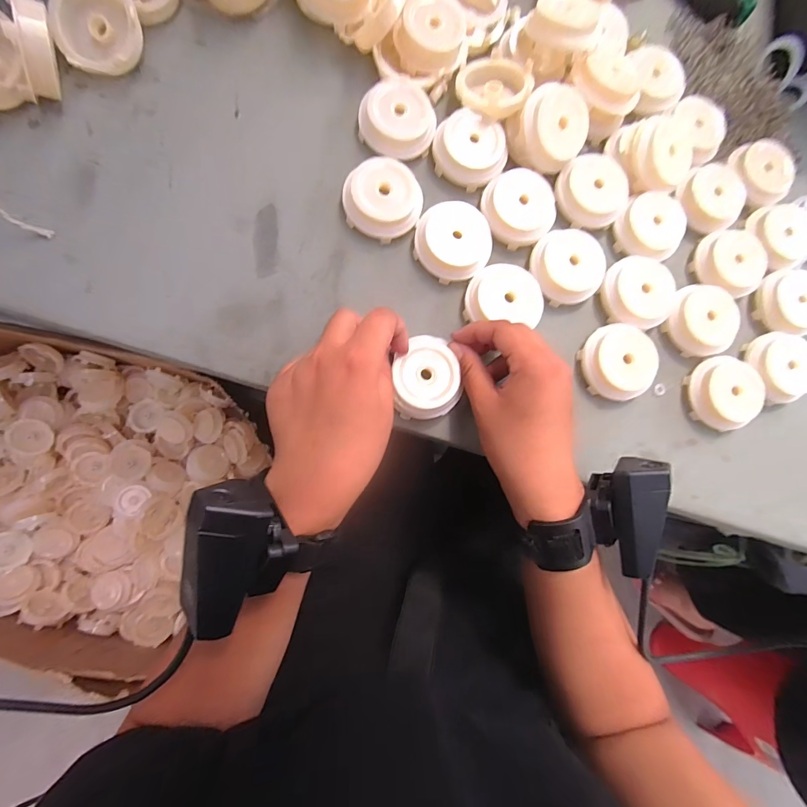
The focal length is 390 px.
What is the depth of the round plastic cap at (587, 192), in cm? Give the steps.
Endpoints: (591, 153), (591, 231)
Actual size: about 6.3 cm
Size in the image = 231 - 153 = 78 px
Depth = focal length * actual size / size in the image = 390 * 6.3 / 78 = 31.5 cm
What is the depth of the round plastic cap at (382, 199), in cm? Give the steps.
Endpoints: (382, 157), (382, 243)
Actual size: about 6.3 cm
Size in the image = 243 - 157 = 86 px
Depth = focal length * actual size / size in the image = 390 * 6.3 / 86 = 28.6 cm
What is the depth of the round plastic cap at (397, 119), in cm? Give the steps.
Endpoints: (398, 77), (398, 160)
Actual size: about 6.3 cm
Size in the image = 160 - 77 = 83 px
Depth = focal length * actual size / size in the image = 390 * 6.3 / 83 = 29.6 cm
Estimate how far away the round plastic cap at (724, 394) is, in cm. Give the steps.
Endpoints: (684, 394), (765, 394)
Actual size: about 6.5 cm
Size in the image = 765 - 684 = 81 px
Depth = focal length * actual size / size in the image = 390 * 6.5 / 81 = 31.3 cm
